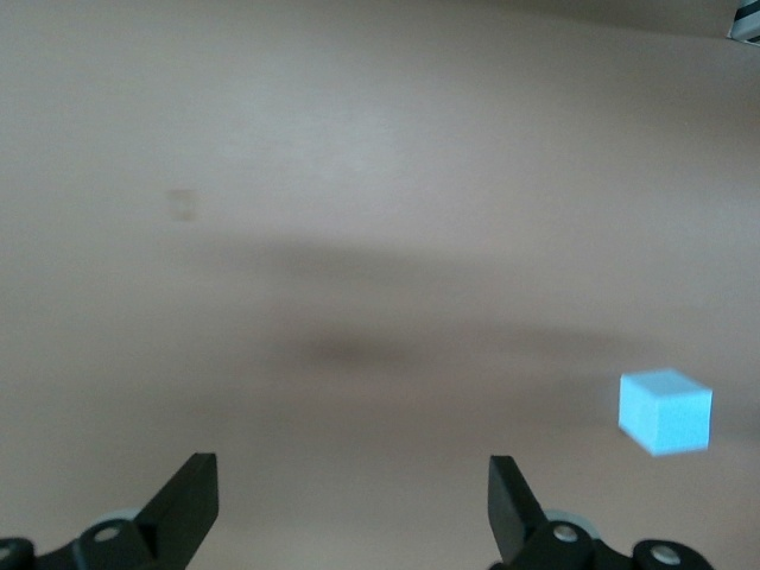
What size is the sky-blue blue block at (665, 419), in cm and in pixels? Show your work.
Real size ≈ 9.2 cm
Opposite edges: (665, 369), (665, 454)
Size in the image = 454 - 369 = 85 px
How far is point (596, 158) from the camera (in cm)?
44.8
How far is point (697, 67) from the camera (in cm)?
43.7
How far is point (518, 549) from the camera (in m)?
0.113
